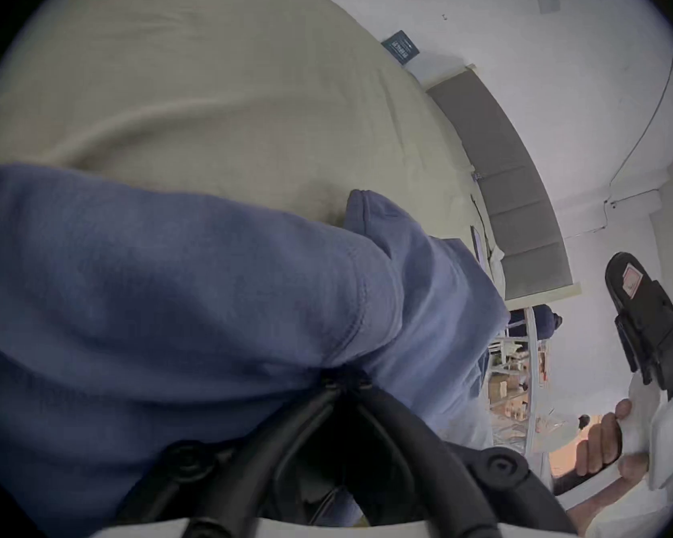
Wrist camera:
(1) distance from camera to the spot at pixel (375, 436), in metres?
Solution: Around 0.063 metres.
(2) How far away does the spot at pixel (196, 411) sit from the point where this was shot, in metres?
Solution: Around 0.064 metres.
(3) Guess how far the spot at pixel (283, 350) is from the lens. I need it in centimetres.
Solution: Around 7.9 centimetres.
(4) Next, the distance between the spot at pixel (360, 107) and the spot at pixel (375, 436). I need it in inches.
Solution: Around 10.3 inches.
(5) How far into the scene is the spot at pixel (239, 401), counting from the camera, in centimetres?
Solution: Around 7.5 centimetres.
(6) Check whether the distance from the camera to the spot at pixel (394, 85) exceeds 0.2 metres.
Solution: Yes.
